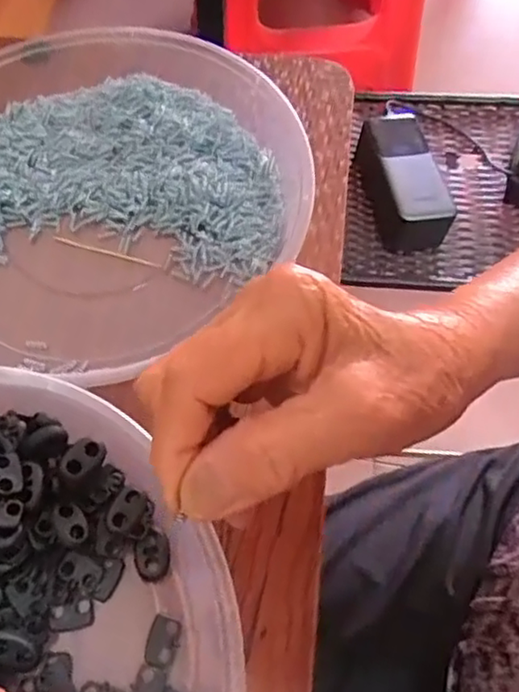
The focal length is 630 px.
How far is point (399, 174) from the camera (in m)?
0.592
